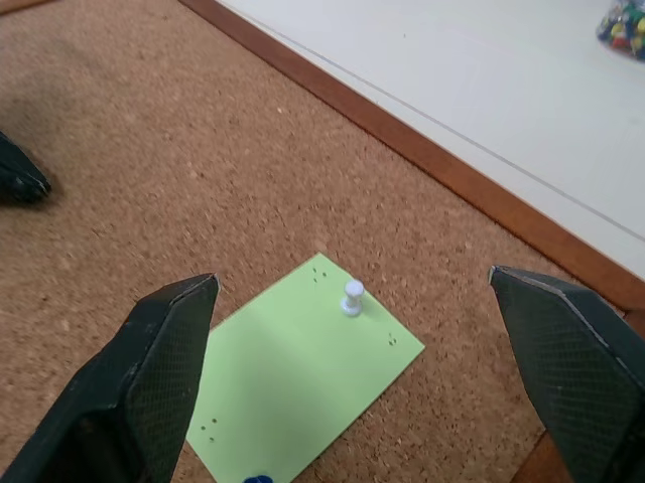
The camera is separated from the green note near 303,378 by 12.5 centimeters.
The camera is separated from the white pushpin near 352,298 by 13.5 centimeters.
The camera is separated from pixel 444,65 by 25.4 centimeters.
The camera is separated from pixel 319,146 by 18.8 centimeters.
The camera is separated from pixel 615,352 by 6.0 centimeters.
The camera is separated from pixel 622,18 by 26.4 centimeters.
